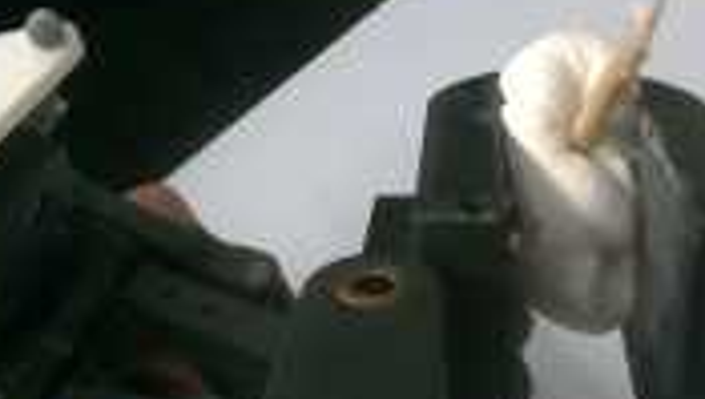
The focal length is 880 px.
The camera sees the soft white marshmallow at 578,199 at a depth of 9cm.
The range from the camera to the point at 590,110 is 9cm.
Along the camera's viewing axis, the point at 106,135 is 108cm out.
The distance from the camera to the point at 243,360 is 19cm.
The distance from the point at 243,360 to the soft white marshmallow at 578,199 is 12cm.
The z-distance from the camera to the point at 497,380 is 8cm.
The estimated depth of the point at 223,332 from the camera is 19cm.
